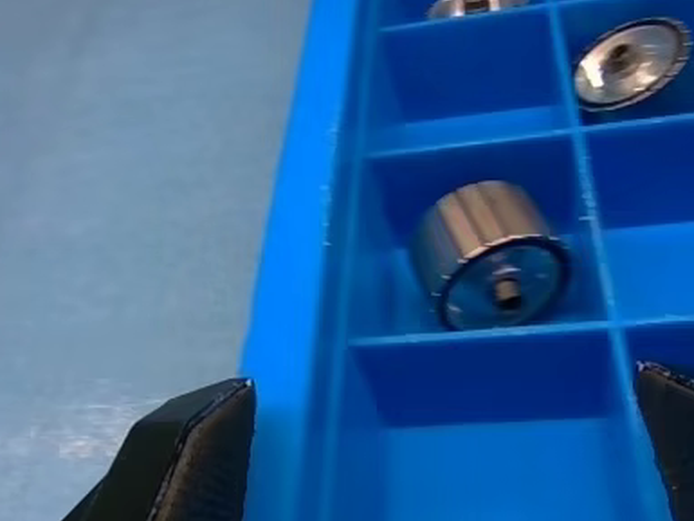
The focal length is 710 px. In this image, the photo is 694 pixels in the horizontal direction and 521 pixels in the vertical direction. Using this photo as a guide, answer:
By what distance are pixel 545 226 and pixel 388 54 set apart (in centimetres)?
8.8

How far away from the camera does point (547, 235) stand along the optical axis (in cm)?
15.8

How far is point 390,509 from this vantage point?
0.156 meters

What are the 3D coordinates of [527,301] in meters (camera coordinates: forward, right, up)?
(0.168, 0.043, -0.010)

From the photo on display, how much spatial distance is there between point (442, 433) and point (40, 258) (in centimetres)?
16.3

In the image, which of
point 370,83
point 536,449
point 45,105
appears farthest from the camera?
point 45,105

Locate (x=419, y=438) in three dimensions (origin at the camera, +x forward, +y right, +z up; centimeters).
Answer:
(16.6, 1.7, -4.2)

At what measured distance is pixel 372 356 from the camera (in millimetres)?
146

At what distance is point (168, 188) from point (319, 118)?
11.2 centimetres

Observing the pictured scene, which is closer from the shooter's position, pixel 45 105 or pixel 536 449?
pixel 536 449

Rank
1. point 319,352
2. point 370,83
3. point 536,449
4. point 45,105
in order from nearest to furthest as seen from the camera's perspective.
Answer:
point 319,352
point 536,449
point 370,83
point 45,105

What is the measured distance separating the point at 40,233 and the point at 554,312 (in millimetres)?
187

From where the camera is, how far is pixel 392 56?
222 millimetres

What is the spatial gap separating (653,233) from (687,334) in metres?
0.061

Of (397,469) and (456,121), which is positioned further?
(456,121)

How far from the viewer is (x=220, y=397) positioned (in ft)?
0.303

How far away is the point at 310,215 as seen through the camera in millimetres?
148

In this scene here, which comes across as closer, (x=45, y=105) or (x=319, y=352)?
(x=319, y=352)

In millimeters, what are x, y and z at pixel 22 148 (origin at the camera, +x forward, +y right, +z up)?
(301, -133, 46)

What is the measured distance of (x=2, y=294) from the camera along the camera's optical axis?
24.7 cm

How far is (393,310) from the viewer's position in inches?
7.29

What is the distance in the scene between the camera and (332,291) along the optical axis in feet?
0.463
